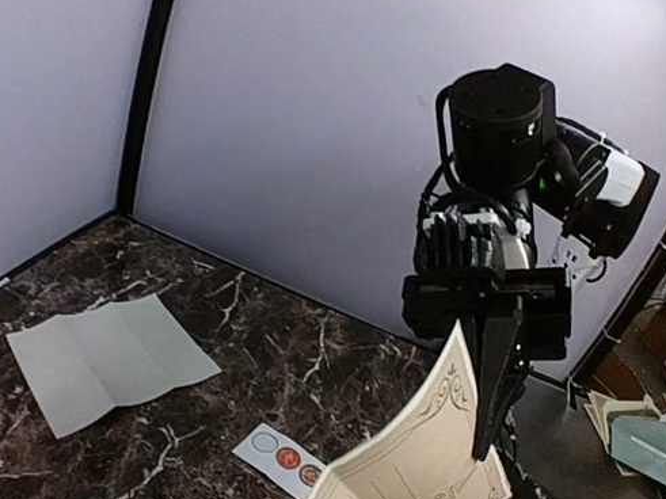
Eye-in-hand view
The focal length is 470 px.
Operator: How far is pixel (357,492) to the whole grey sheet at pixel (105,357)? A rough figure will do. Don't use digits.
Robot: nineteen inches
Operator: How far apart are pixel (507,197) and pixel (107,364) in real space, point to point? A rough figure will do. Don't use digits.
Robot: twenty inches
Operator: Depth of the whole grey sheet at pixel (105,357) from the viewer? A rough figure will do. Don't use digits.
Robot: twenty-two inches
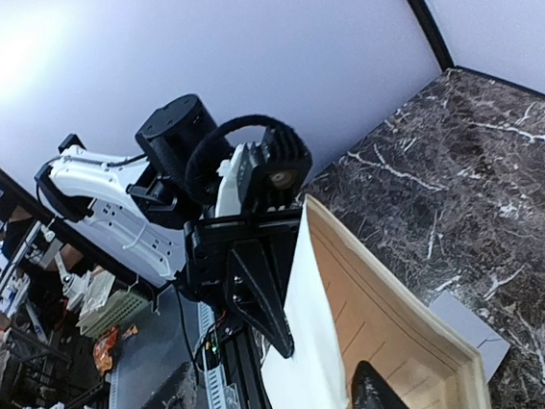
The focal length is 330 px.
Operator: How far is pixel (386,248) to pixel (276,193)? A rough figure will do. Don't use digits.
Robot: fourteen inches
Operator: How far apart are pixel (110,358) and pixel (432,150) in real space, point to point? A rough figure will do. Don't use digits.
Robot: thirty-seven inches
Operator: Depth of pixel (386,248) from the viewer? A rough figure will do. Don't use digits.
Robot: twenty inches
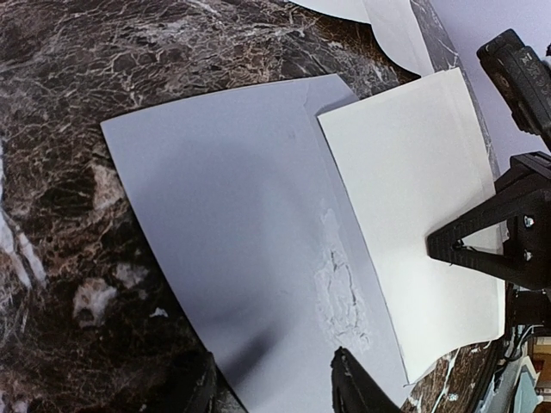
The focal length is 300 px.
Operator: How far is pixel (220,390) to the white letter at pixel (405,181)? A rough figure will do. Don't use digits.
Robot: five inches
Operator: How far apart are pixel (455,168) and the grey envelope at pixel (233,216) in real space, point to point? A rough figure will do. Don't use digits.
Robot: five inches
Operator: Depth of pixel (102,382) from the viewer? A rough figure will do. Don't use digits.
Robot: three inches
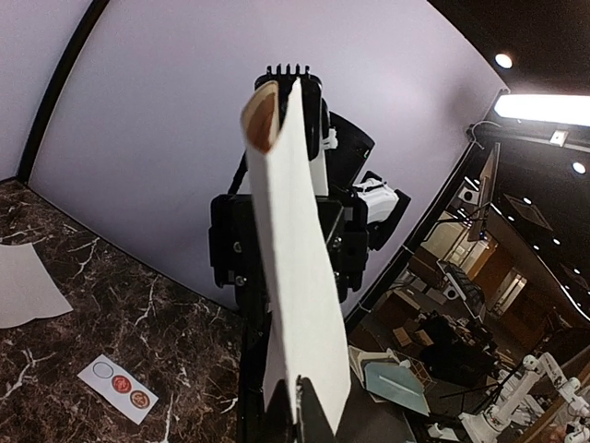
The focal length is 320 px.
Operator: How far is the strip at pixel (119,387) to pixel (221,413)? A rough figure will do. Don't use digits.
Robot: seven inches
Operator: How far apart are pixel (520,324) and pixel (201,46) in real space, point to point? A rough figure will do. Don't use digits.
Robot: two hundred thirty-five inches
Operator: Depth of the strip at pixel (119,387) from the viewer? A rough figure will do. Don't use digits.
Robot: fifteen inches
